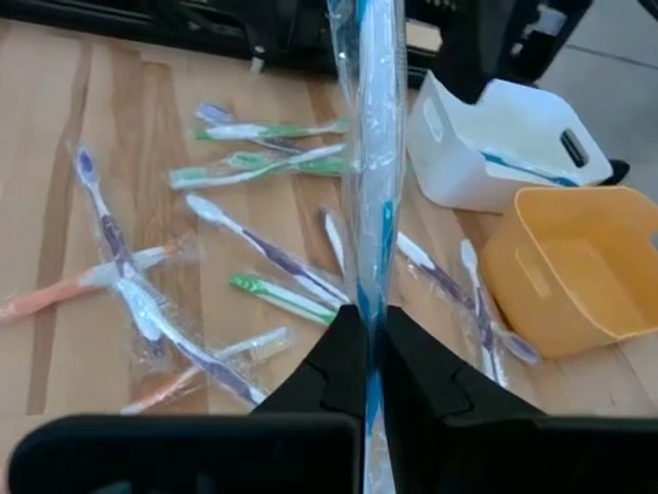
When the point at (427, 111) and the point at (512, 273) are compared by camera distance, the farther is the point at (427, 111).
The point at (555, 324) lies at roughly 350 mm from the camera.
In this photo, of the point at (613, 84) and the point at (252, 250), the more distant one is the point at (613, 84).
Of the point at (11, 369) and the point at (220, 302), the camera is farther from the point at (220, 302).
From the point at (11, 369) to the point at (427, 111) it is 418 mm.
